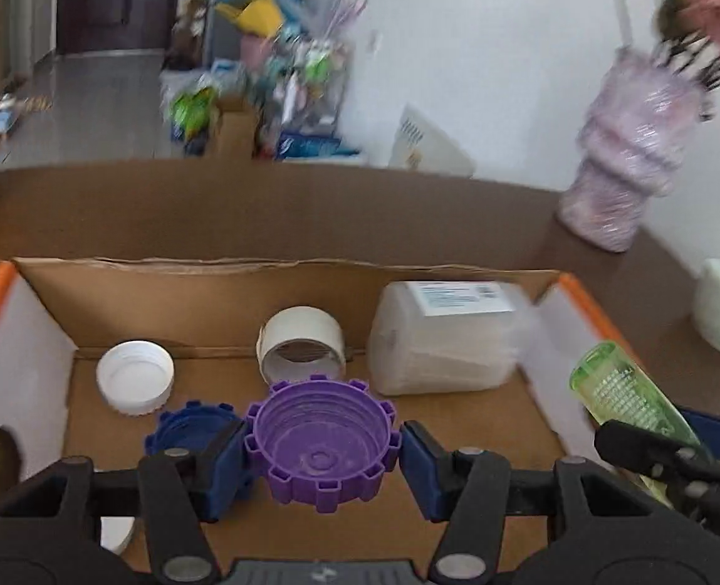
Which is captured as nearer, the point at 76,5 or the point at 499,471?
the point at 499,471

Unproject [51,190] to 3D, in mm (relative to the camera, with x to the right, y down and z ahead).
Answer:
(-268, -94, 340)

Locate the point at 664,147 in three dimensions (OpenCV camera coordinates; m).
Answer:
(0.336, -0.162, 0.417)

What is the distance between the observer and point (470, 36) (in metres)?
1.075

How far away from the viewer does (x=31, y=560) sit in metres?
0.047

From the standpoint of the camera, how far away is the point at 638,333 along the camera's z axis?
38.8 cm

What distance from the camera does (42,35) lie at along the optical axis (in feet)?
9.176

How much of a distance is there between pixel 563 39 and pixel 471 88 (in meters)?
0.322

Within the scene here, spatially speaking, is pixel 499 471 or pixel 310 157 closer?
pixel 499 471

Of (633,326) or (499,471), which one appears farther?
(633,326)

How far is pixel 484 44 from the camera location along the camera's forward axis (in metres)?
1.026

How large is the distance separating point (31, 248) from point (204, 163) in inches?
7.69

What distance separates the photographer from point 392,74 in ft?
4.763

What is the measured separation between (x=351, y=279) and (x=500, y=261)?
0.738ft

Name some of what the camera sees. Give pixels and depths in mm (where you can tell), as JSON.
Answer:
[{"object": "white tape ring", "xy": [302, 345]}, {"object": "purple toothed cap", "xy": [321, 442], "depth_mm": 138}, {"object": "blue toothed cap", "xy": [188, 427], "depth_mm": 190}, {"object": "white cap", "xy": [135, 376], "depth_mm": 208}, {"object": "open cardboard box", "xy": [217, 280], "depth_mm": 217}, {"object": "clear plastic container", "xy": [445, 340]}]

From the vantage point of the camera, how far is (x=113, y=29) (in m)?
3.289

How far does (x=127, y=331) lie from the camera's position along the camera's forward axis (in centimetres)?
22.0

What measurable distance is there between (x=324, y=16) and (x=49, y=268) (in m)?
2.257
